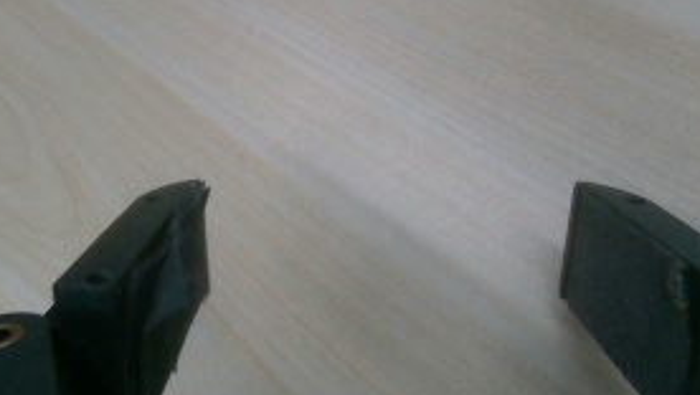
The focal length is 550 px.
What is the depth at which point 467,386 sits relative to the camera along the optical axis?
0.12 m

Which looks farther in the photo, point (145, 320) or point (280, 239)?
point (280, 239)

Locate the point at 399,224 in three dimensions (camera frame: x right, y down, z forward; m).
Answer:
(0.012, 0.006, 0.132)

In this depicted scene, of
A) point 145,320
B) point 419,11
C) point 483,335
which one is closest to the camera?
point 145,320

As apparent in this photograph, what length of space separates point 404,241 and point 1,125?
0.14 metres

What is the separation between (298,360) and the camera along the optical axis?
0.13 meters

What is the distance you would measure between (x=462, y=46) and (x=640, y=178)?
0.177ft

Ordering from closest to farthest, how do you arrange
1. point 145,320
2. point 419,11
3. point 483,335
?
point 145,320
point 483,335
point 419,11

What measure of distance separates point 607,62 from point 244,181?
0.10 m

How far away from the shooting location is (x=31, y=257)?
15.6cm

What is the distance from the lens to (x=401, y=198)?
0.13 meters

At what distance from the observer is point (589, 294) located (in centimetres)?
8.9

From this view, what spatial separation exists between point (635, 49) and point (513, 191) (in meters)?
0.05

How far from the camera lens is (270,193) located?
0.14 m

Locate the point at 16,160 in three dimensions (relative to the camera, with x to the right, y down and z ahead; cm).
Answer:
(-10.6, -1.2, 17.1)

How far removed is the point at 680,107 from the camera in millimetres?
125

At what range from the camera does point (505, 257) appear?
0.12m

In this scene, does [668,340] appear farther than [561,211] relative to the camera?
No

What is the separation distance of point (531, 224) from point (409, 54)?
0.183 feet

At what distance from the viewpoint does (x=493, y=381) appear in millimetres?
116

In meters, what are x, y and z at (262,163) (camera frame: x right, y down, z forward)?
(-0.023, -0.009, 0.147)

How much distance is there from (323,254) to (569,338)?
57mm
